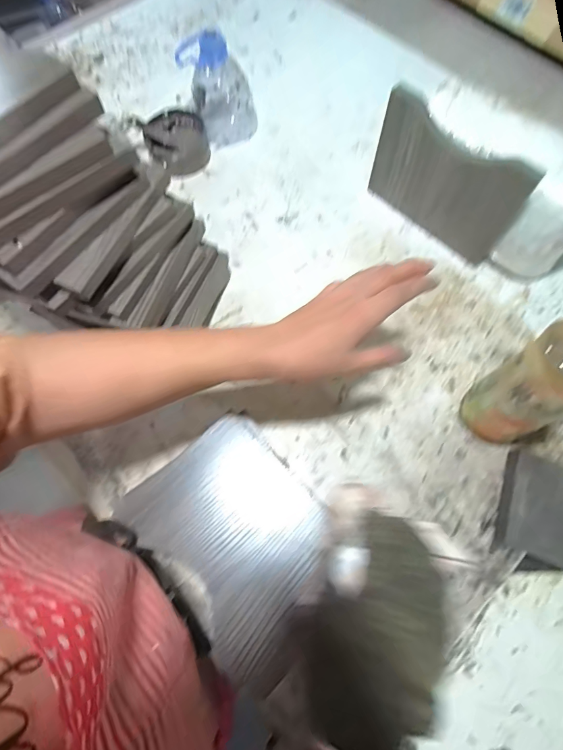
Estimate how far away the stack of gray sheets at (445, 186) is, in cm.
47.4
